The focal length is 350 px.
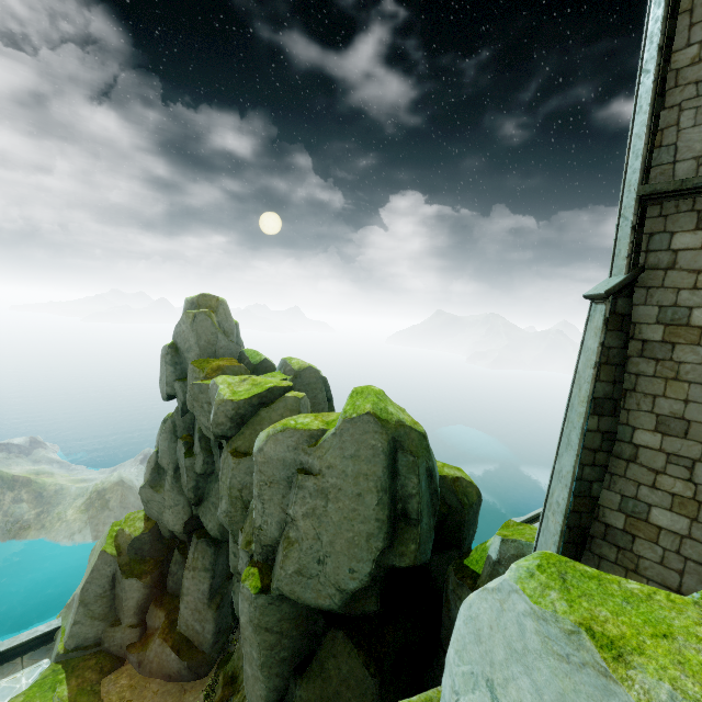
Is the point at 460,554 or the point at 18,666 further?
the point at 18,666

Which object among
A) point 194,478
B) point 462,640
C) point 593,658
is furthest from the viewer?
point 194,478

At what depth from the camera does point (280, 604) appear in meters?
9.38

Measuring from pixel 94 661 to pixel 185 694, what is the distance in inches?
217

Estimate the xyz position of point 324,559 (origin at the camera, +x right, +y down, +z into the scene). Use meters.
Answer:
(-0.69, 5.35, 8.99)

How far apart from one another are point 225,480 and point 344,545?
6202mm

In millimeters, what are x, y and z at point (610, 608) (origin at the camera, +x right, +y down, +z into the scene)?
(2556, 2535, 3459)

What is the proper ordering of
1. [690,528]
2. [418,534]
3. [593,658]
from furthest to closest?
[418,534] > [690,528] > [593,658]

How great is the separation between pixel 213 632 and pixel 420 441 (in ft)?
59.3

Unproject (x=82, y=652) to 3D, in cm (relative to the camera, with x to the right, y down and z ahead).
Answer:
(-1460, 1639, 1911)

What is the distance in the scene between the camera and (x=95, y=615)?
19547 millimetres

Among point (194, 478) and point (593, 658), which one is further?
point (194, 478)

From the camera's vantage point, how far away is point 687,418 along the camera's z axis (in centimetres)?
666

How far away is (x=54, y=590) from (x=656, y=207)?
58918mm

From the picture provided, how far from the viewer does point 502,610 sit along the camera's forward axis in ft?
13.4

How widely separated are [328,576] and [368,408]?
4343 mm

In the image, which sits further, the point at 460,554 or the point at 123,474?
the point at 123,474

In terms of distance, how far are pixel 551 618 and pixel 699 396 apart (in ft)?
18.8

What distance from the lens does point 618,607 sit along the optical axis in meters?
3.47

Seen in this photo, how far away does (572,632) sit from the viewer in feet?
10.8

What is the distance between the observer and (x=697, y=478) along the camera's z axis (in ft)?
21.4

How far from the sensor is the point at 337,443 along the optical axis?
923 centimetres

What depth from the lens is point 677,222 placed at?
6.75 meters
